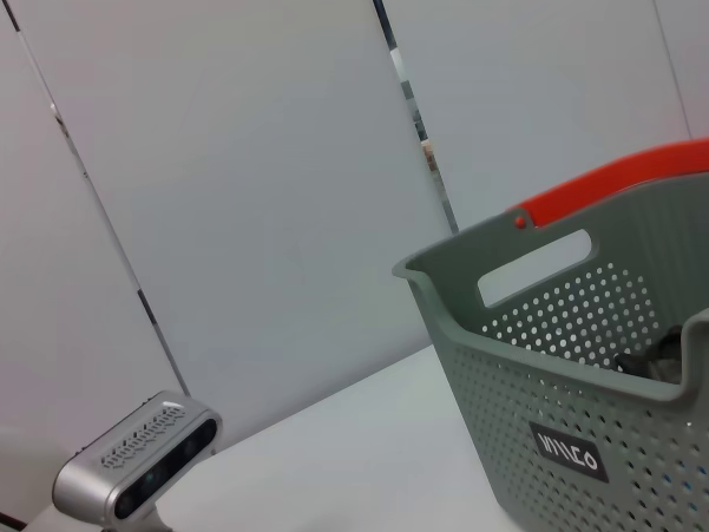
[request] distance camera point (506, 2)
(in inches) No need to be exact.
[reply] approximately 29 inches
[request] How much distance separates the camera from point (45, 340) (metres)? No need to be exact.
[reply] approximately 0.81 metres
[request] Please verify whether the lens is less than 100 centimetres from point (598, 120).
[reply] yes
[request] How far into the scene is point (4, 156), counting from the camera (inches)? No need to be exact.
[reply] approximately 31 inches
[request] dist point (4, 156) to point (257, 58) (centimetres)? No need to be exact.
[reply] approximately 30 centimetres
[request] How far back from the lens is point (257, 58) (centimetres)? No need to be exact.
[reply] approximately 84 centimetres
